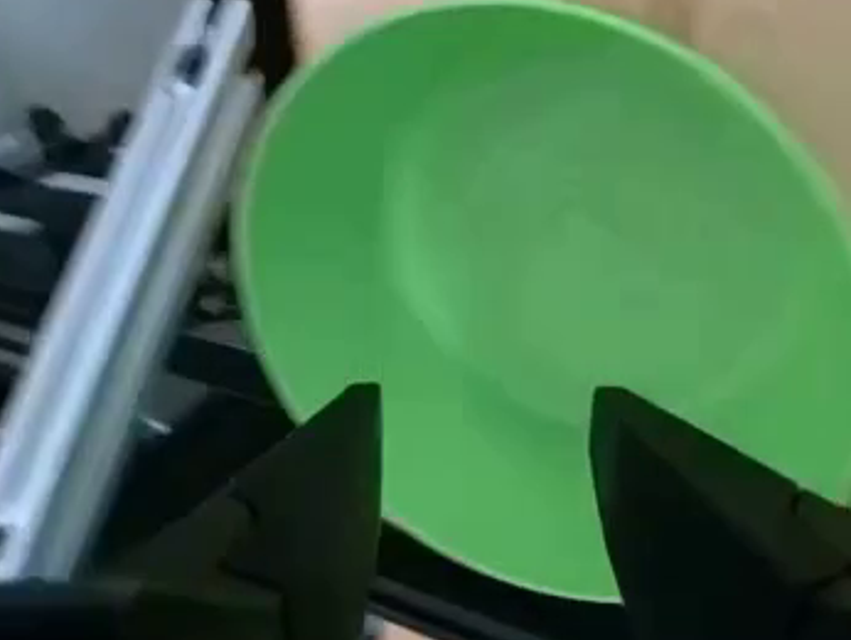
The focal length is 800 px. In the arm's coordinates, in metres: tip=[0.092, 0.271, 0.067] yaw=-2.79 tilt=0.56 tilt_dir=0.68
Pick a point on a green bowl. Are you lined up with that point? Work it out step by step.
Green bowl: pixel (547, 227)
Going straight down, the gripper lands at: (657, 222)
Error right in the image ≈ -0.024 m
Error up in the image ≈ -0.006 m
Image right, in the arm's axes = (cos(yaw), sin(yaw)) = (cos(-2.79), sin(-2.79)) = (-0.939, -0.344)
Image up, in the arm's axes = (-sin(yaw), cos(yaw)) = (0.344, -0.939)
Move = error right * image right + error up * image up = -0.024 * (-0.939, -0.344) + (-0.006) * (0.344, -0.939) = (0.020, 0.014) m
Goal = tip + move = (0.092, 0.271) + (0.020, 0.014) = (0.112, 0.285) m
Length of the move = sqrt(0.020^2 + 0.014^2) = 0.024 m
Lined up (within 0.02 m)? 0.024 >= 0.02, so no
